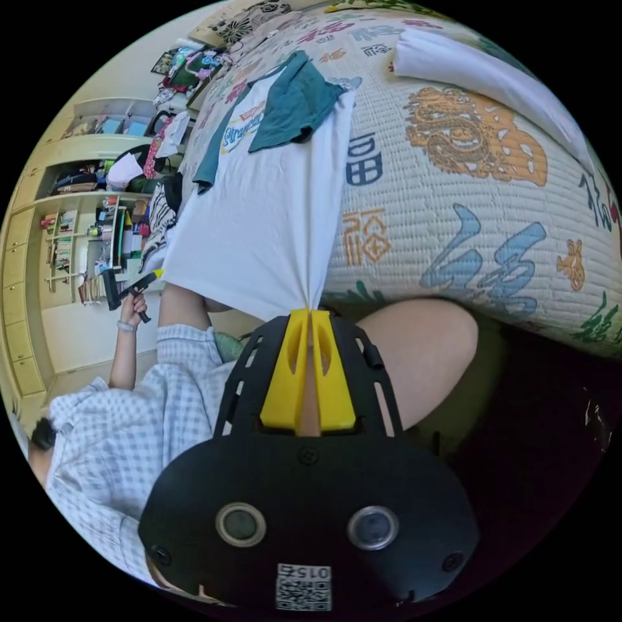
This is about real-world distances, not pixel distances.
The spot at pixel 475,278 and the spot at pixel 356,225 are 153 mm apart.
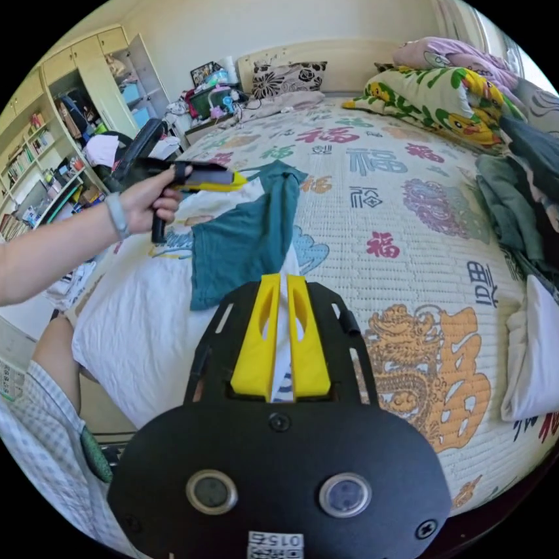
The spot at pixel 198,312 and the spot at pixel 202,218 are 226 mm apart.
